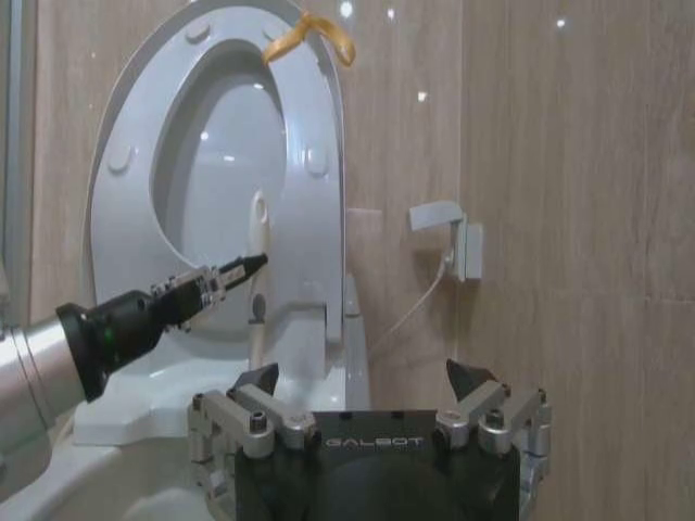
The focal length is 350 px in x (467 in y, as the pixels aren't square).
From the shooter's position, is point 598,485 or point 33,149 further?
point 33,149

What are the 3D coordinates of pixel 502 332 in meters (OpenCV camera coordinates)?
(0.276, 0.091, 0.627)

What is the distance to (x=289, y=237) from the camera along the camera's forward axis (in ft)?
1.626

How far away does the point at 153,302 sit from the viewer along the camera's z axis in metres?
0.313

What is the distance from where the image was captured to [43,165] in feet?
2.760

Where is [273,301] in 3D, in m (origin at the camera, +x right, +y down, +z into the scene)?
(-0.107, 0.038, 0.496)

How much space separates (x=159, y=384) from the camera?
49.9cm

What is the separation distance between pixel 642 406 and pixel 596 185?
0.179m

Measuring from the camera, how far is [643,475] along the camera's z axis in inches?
12.60

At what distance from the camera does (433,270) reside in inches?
31.33

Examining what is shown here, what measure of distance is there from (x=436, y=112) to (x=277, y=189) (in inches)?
17.40

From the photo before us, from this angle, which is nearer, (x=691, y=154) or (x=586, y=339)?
(x=691, y=154)

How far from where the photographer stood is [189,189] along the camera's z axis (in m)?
0.574

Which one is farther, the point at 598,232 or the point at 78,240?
the point at 78,240

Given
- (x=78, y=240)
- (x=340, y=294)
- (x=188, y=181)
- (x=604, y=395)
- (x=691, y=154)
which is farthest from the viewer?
(x=78, y=240)

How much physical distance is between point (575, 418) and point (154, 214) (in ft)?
1.944

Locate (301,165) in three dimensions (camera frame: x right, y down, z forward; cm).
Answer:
(-7.0, -11.0, 51.3)

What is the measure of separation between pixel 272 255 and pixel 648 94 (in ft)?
1.436

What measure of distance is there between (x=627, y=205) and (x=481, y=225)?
38.3cm

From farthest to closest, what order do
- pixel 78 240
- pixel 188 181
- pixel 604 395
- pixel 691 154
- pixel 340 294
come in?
pixel 78 240, pixel 188 181, pixel 340 294, pixel 604 395, pixel 691 154

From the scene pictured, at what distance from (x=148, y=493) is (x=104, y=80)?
30.60 inches

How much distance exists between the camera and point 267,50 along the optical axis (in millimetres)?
573

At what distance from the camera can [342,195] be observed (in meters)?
0.509
